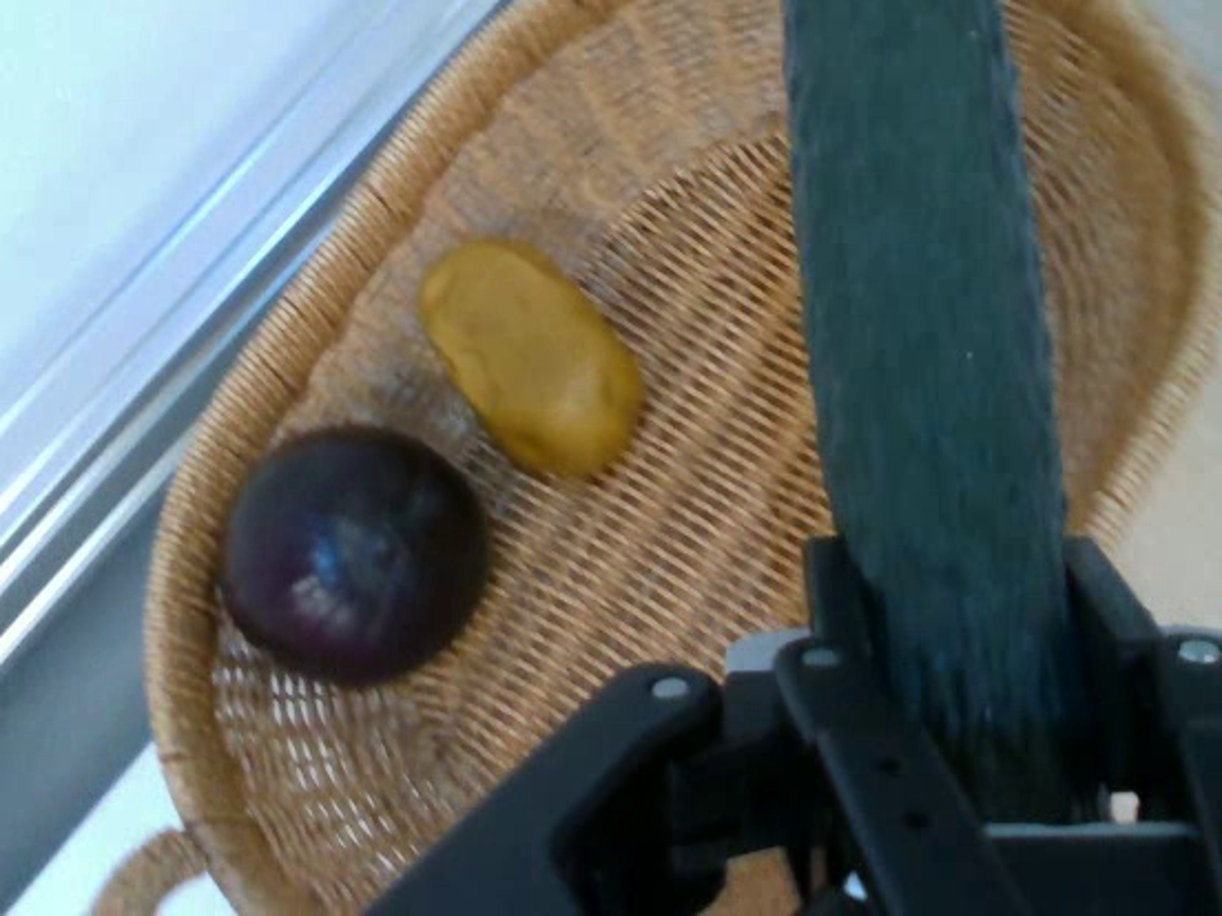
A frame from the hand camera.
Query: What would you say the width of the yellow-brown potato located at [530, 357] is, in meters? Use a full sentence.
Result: To fit around the yellow-brown potato located at [530, 357], the fingers should spread 0.049 m.
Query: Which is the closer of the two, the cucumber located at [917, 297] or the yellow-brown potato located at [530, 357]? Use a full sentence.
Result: Of the cucumber located at [917, 297] and the yellow-brown potato located at [530, 357], the shallower in depth is the cucumber.
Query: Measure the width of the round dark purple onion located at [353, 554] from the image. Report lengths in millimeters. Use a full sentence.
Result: Measured across, the round dark purple onion located at [353, 554] comes to 78 mm.
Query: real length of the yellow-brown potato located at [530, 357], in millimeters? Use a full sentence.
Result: Measured end to end, the yellow-brown potato located at [530, 357] is approximately 88 mm.
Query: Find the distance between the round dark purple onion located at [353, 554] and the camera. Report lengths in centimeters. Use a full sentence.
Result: In camera coordinates, the round dark purple onion located at [353, 554] has a depth of 39.1 cm.
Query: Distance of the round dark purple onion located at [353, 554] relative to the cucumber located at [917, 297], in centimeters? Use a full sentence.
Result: The distance separating the cucumber located at [917, 297] and the round dark purple onion located at [353, 554] is roughly 27.2 cm.
